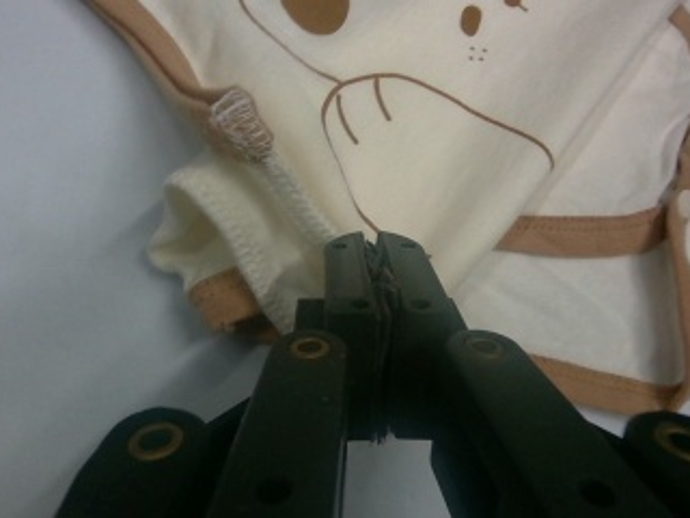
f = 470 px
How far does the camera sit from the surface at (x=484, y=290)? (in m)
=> From where the picture was taken, the surface at (x=484, y=290) is about 0.129 m away.
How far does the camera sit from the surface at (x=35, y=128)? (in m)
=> From where the picture was taken, the surface at (x=35, y=128) is about 0.115 m away.
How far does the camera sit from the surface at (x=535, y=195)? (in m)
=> From where the picture was taken, the surface at (x=535, y=195) is about 0.143 m away.
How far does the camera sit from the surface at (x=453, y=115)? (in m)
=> From where the picture was taken, the surface at (x=453, y=115) is about 0.144 m away.
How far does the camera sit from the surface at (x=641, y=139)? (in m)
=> From where the picture was taken, the surface at (x=641, y=139) is about 0.162 m away.
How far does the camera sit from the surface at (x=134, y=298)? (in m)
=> From where the picture was taken, the surface at (x=134, y=298) is about 0.106 m away.
